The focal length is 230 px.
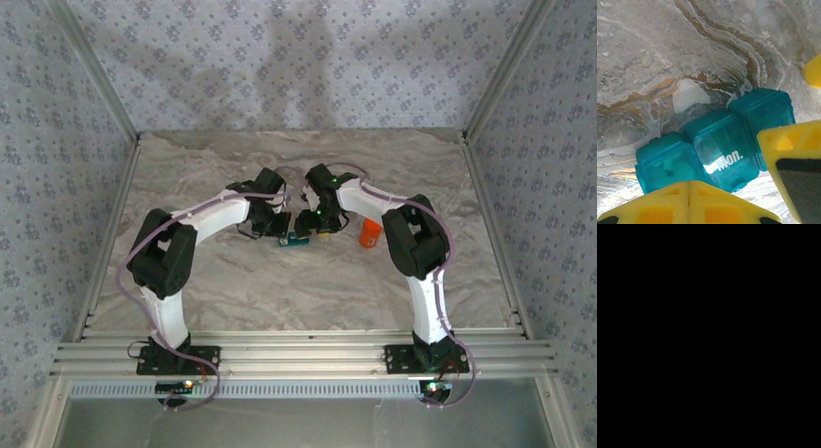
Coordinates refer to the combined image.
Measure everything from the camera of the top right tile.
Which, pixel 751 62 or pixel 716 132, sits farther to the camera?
pixel 751 62

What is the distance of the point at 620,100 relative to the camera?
11.1 centimetres

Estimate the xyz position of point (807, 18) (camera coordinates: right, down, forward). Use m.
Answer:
(0.061, -0.057, 0.144)

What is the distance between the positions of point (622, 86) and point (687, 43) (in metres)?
0.041

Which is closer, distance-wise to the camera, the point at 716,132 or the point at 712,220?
the point at 712,220

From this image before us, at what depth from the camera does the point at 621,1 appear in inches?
3.99

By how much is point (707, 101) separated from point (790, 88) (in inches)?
2.28

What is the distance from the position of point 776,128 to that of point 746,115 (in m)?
0.016

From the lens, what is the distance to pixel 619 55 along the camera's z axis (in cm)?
10.6

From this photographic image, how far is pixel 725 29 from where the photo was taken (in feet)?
0.410

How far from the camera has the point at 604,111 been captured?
0.109 meters

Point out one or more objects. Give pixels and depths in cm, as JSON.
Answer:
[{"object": "strip", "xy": [709, 147], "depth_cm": 11.1}]

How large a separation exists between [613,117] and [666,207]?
63mm

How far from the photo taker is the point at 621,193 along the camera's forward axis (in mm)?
123

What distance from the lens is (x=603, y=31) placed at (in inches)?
3.98

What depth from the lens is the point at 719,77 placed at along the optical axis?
130 millimetres

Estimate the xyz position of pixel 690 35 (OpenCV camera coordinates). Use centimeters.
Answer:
(-1.0, -4.0, 11.8)

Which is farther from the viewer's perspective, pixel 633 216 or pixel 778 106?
pixel 778 106
